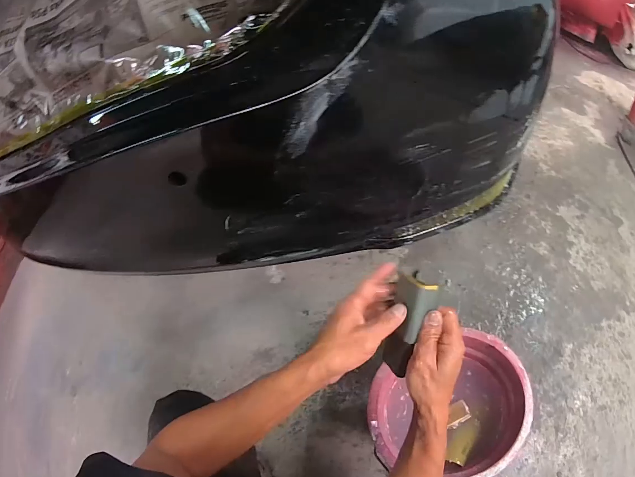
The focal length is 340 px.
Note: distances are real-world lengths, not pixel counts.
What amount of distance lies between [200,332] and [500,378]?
74.7 cm

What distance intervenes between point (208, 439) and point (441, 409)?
0.255 meters

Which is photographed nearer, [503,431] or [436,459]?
[436,459]

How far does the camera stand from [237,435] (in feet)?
1.001

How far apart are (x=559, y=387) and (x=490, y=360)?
28.9cm

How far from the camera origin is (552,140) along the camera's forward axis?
1089 millimetres

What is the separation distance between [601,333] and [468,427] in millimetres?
496

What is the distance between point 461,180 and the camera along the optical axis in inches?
16.11

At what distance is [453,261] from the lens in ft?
2.860

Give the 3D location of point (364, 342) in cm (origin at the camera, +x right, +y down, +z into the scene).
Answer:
(4.5, 10.3, 32.6)

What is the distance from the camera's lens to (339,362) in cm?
32.5

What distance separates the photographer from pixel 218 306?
0.905m

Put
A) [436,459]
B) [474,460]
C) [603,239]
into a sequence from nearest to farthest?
[436,459], [474,460], [603,239]

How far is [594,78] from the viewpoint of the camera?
1.382 m

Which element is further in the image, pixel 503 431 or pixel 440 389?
pixel 503 431

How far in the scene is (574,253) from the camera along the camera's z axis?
803 millimetres

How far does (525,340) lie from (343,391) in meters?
0.459

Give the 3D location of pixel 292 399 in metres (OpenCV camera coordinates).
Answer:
(-0.028, 0.164, 0.323)

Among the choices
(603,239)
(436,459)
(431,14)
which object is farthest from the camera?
(603,239)

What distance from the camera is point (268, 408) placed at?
0.318 m

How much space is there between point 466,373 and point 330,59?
578 millimetres

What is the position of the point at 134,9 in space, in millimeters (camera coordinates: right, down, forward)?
(-211, -256, 279)

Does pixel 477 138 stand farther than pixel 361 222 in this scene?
No
